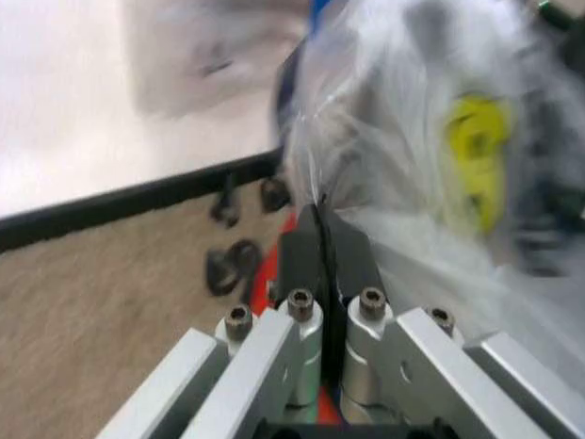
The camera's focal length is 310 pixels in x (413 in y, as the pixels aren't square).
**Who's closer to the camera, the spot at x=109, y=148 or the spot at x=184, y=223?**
the spot at x=109, y=148

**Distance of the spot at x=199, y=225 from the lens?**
21.1 inches

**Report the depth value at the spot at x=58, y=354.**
15.6 inches

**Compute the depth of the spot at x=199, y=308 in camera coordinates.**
18.6 inches

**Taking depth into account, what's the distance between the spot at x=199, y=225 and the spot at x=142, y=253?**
3.8 inches

